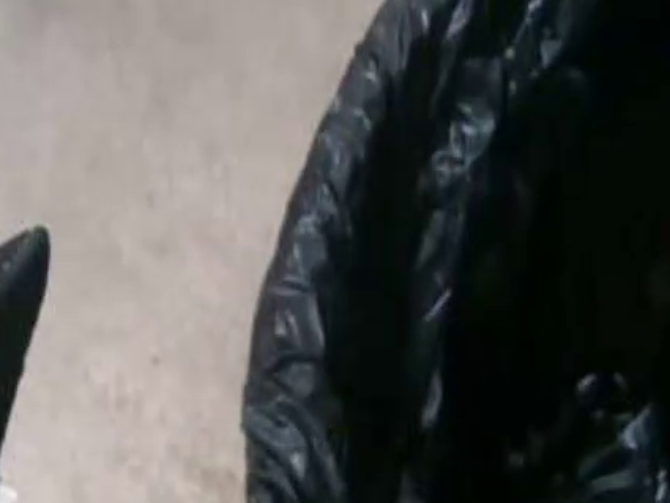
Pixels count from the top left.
**Question:** Looking at this photo, what's the depth of the point at <92, 7>? Give it in inches.
**Answer:** 23

**Question:** What's the range from the camera to the point at <43, 363>? Give it in inches.
**Answer:** 19

**Question:** Camera distance of the point at <232, 295>? Give it in inches.
**Answer:** 18

**Question:** Depth estimate for the point at <144, 374>, please. Give it in inches.
**Answer:** 18

